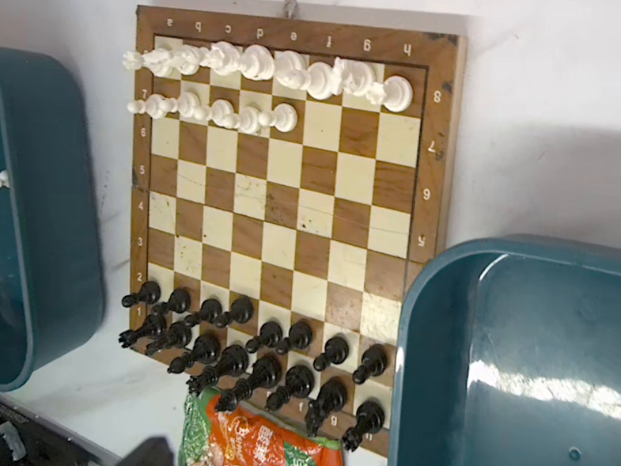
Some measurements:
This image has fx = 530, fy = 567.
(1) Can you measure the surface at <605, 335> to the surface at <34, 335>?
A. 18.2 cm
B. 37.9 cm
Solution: B
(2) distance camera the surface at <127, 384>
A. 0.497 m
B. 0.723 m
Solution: A
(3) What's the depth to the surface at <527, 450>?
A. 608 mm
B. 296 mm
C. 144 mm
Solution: B
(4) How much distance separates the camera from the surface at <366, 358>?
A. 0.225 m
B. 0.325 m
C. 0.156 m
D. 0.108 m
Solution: B
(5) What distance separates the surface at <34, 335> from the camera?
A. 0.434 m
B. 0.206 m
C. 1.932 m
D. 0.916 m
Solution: A
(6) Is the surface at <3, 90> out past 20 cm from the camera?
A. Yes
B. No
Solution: A
